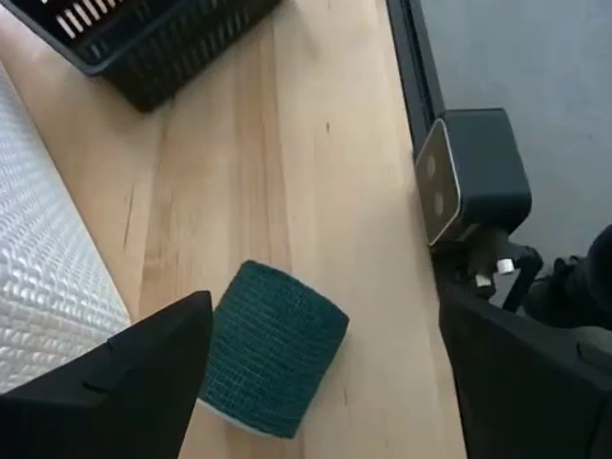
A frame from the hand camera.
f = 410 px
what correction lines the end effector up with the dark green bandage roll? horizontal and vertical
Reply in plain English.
It needs 0.6 inches to the left and 1.2 inches down.
